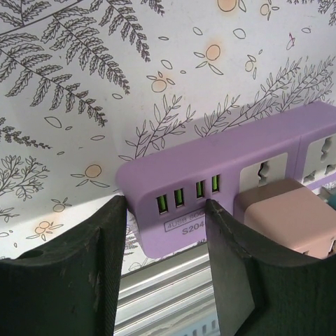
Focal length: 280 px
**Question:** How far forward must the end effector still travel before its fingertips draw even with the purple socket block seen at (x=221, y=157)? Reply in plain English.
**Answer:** 1.6 centimetres forward.

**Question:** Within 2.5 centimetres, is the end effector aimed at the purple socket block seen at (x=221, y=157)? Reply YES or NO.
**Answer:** NO

